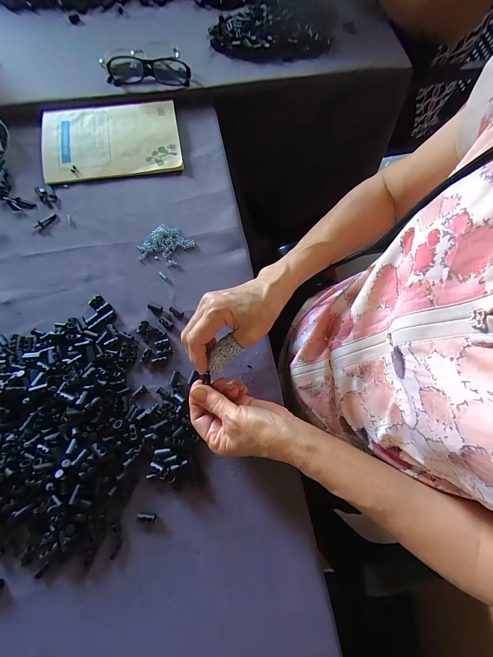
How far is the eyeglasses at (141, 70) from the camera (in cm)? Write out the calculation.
Edge pixels: (105, 69), (190, 70)
Physical size ≈ 14.0 cm
Apparent size = √((190 − 105)² + (70 − 69)²) = 85 px
Focal length ≈ 270 px
Distance from the camera = focal length × physical size / apparent size = 270 × 14.0 / 85 = 44.5 cm
